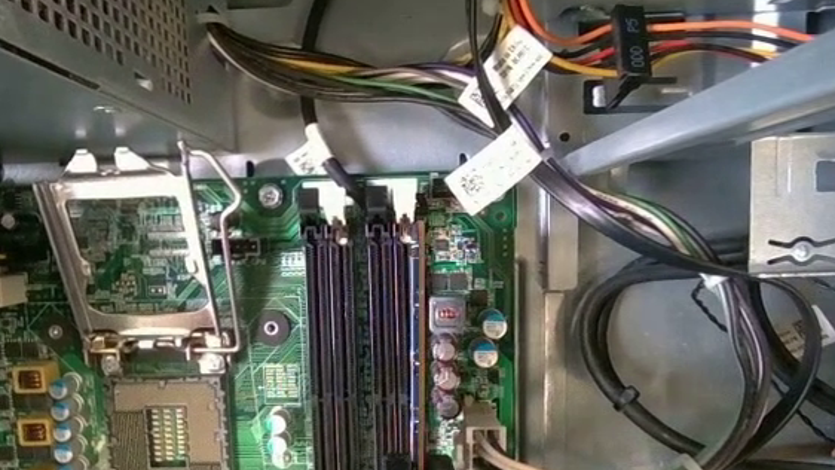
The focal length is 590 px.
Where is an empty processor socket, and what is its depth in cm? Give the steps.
Location: (171, 440)
Endpoints: (112, 438), (226, 438)
Size in pixels = 226 − 112 = 114 px
Physical size ≈ 4.0 cm
Depth = focal length × physical size ÷ size in pixels = 590 × 4.0 ÷ 114 = 20.7 cm
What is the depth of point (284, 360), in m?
0.198
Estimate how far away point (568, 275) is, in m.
0.196
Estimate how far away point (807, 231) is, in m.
0.144
